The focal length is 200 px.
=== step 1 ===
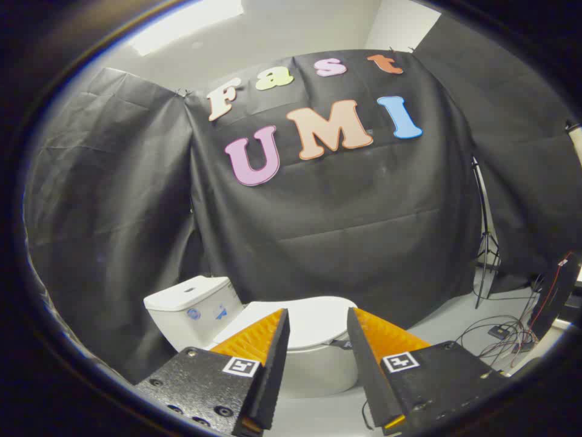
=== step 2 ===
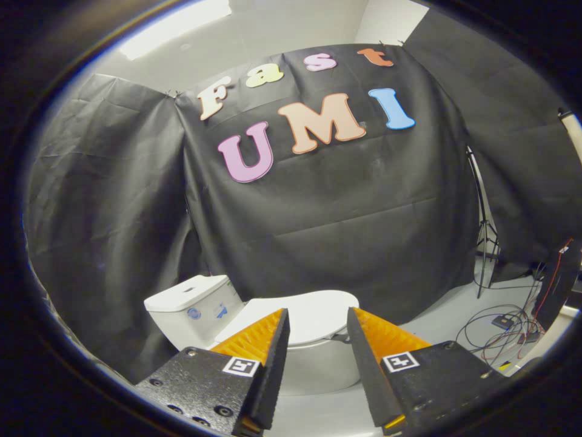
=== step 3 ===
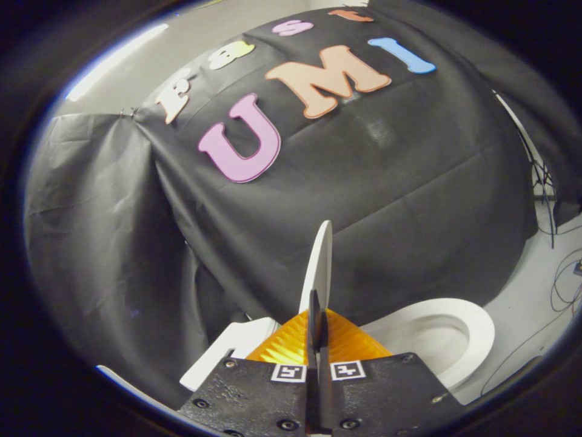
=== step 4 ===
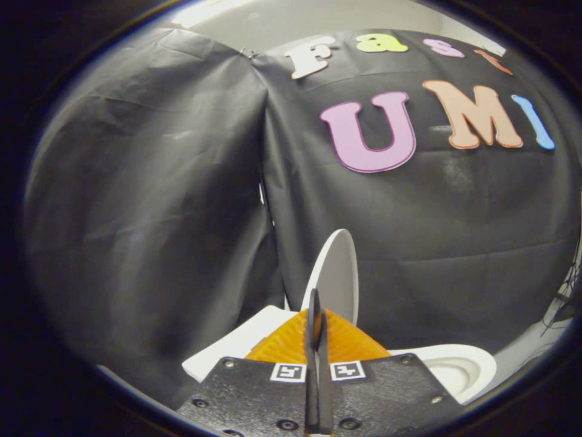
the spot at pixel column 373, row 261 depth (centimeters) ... 49.8
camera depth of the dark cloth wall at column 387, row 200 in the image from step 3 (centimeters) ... 46.6
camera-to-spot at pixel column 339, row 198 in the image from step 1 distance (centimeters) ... 78.8
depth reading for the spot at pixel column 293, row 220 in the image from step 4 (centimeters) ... 59.4
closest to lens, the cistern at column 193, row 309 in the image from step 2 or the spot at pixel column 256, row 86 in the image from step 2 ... cistern at column 193, row 309 in the image from step 2
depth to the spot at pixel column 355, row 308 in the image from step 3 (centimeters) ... 53.1
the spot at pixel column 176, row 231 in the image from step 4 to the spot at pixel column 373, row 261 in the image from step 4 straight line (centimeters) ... 50.7
